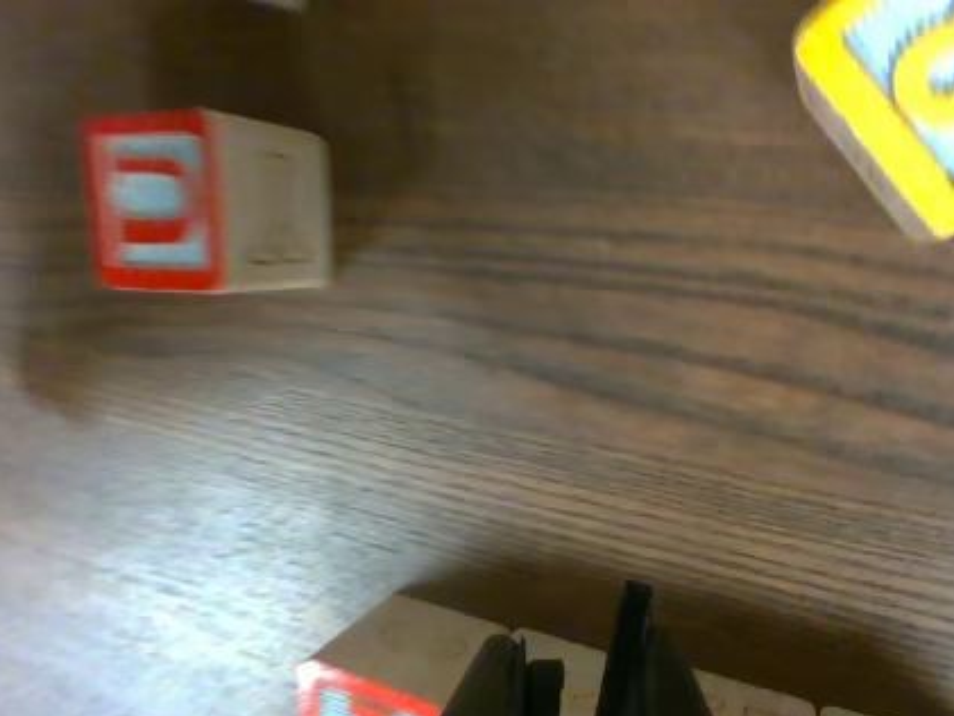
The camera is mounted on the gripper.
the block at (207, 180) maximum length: 42 millimetres
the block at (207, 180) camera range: 123 millimetres
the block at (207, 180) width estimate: 29 millimetres
